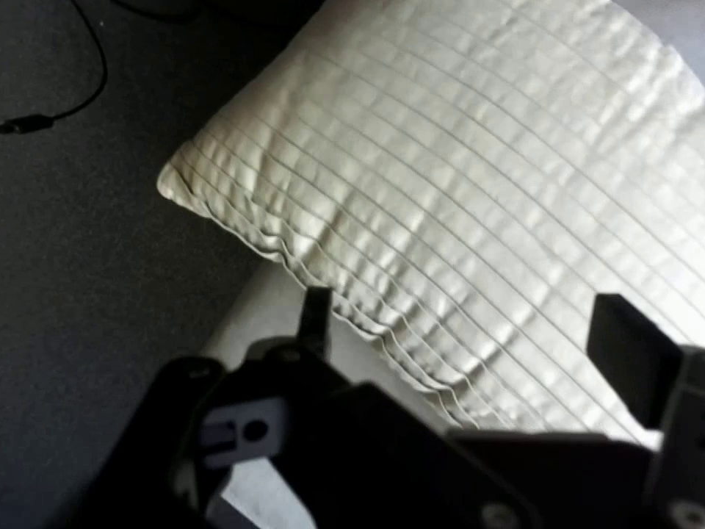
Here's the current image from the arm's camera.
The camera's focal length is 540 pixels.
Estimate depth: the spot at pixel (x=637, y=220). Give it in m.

approx. 0.28 m

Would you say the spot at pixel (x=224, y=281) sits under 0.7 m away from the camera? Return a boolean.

false

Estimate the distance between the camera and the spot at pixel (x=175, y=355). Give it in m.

approx. 1.07 m

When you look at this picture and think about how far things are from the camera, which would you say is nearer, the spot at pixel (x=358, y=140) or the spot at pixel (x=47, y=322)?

the spot at pixel (x=358, y=140)

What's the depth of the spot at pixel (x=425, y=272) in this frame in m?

approx. 0.32 m

